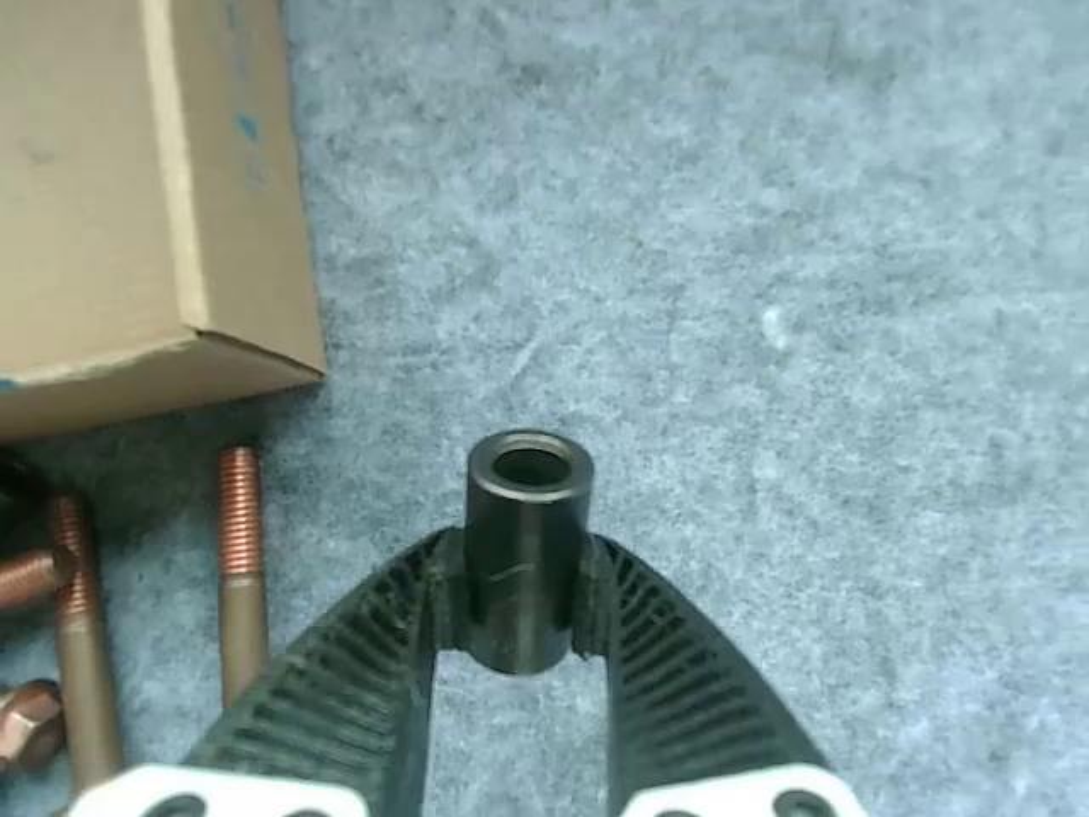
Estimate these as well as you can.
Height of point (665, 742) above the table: 3 inches
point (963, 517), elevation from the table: 0 inches
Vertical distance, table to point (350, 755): 4 inches
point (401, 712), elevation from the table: 3 inches
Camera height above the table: 7 inches
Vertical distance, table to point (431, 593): 2 inches
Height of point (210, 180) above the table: 2 inches
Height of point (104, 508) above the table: 0 inches
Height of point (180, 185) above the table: 2 inches
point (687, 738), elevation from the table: 3 inches
